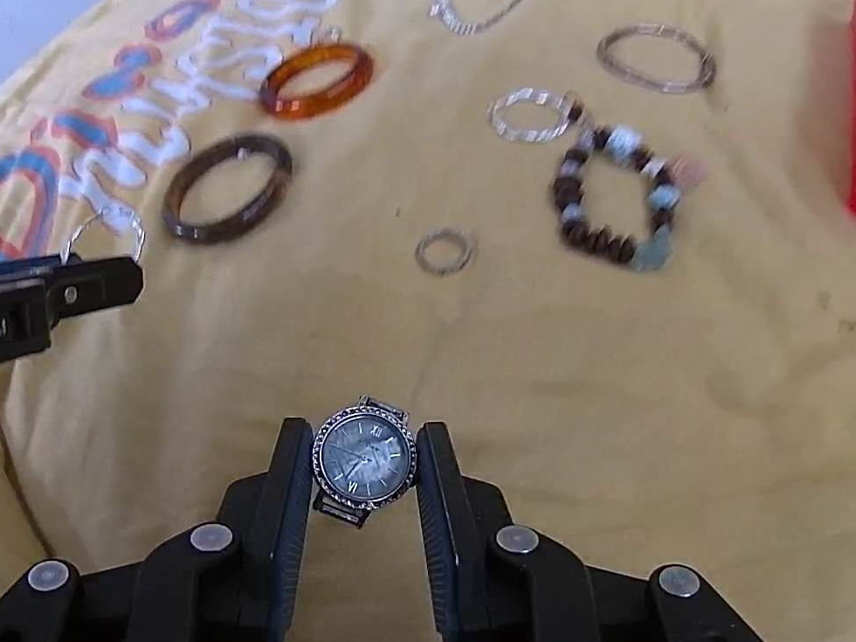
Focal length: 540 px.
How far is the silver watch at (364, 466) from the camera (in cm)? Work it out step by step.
Physical size ≈ 3.1 cm
Opposite edges: (364, 397), (364, 524)
Size in pixels = 524 - 397 = 127 px
Depth = focal length × physical size / size in pixels = 540 × 3.1 / 127 = 13.2 cm
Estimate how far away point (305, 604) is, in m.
0.15
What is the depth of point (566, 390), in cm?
16.7
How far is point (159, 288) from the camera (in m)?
0.25
